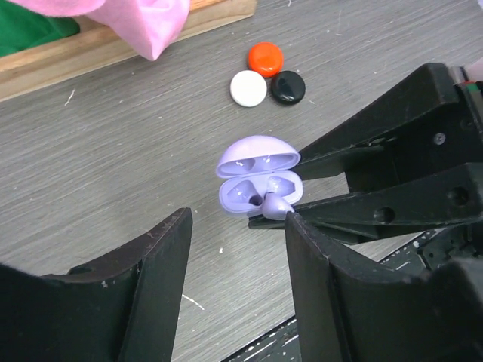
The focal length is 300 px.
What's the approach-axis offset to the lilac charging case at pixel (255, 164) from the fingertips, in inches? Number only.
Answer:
1.2
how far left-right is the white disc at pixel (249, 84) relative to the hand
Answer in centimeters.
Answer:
right 1.1
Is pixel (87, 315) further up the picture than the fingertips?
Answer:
no
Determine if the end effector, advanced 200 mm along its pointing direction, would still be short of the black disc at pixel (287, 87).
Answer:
yes
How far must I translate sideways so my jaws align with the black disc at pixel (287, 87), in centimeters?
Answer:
right 6.4
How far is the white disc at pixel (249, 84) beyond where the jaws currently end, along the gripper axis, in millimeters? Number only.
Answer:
269
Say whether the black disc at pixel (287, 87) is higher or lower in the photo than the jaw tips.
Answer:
higher
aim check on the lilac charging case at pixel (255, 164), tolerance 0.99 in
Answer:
yes
